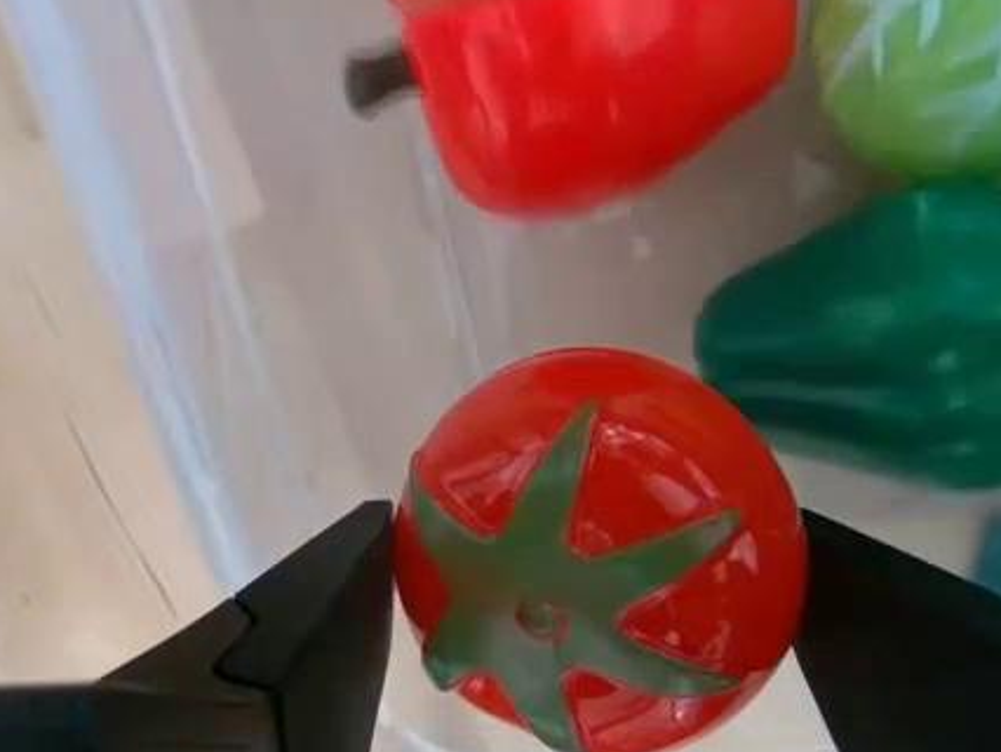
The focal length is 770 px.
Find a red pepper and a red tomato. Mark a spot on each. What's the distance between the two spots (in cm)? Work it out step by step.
Red pepper: pixel (586, 76), depth ≈ 9.7 cm
Red tomato: pixel (598, 546), depth ≈ 8.3 cm
Offset in the image plane ≈ 5.7 cm
Depth offset = 9.7 - 8.3 = 1.4 cm
Total distance = √(offset in the image plane² + depth offset²) = √(5.7² + 1.4²) = 5.9 cm
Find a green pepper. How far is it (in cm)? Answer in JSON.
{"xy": [915, 332], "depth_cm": 10.2}
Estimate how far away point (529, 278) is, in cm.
15.9
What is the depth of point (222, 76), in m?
0.162
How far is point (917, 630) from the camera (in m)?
0.078
